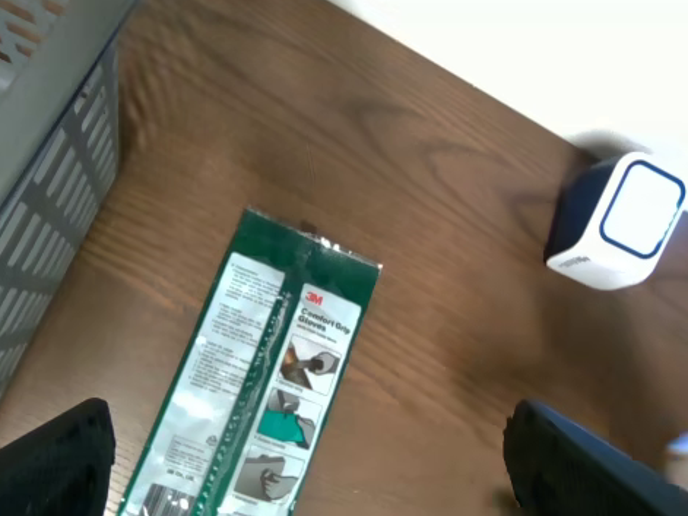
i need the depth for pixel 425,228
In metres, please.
It's about 0.493 m away.
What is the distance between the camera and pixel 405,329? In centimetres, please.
Approximately 46.9 cm.
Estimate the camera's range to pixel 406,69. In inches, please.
Its depth is about 20.4 in.
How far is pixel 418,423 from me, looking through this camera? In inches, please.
Pixel 418,423 sits about 18.0 in away.
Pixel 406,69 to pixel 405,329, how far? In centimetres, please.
~27.7 cm
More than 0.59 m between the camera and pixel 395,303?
no
